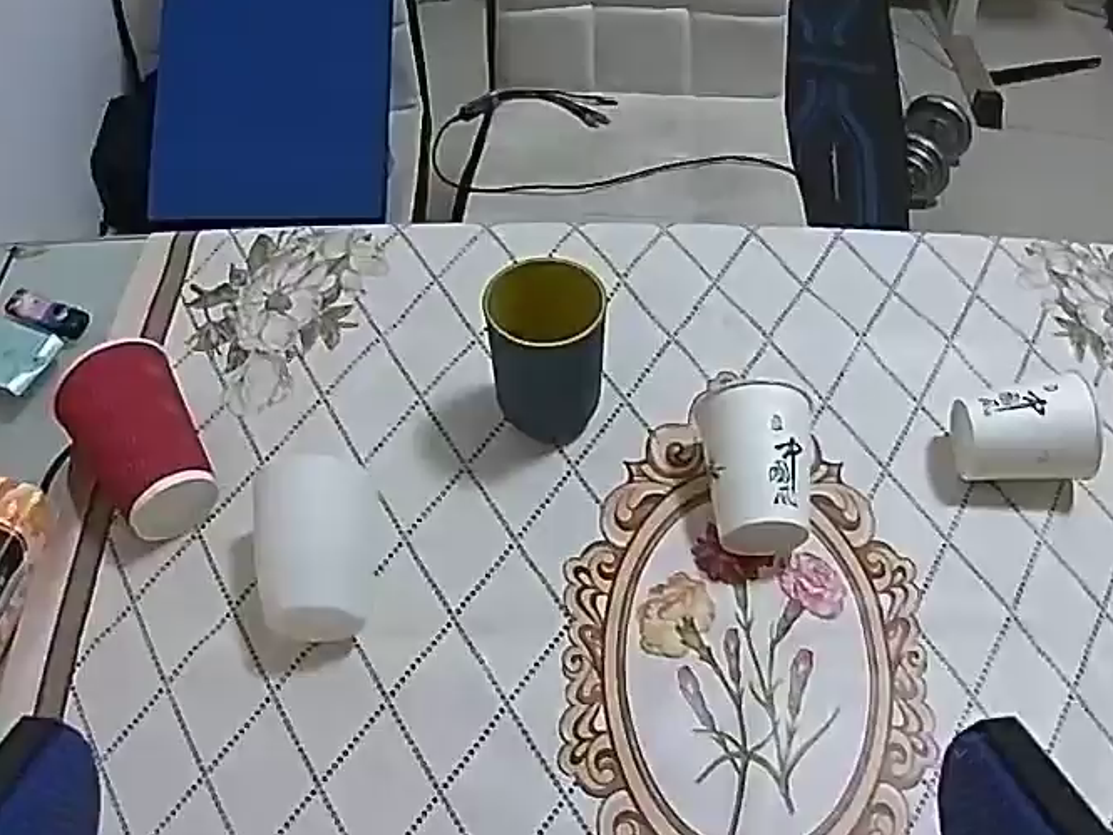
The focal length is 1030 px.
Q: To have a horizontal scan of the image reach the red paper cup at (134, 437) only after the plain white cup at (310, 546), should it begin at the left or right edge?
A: right
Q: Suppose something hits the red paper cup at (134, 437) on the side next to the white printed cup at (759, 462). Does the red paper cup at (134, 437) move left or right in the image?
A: left
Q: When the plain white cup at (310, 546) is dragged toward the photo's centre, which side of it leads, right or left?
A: right
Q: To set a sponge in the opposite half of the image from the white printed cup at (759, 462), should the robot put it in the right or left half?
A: left
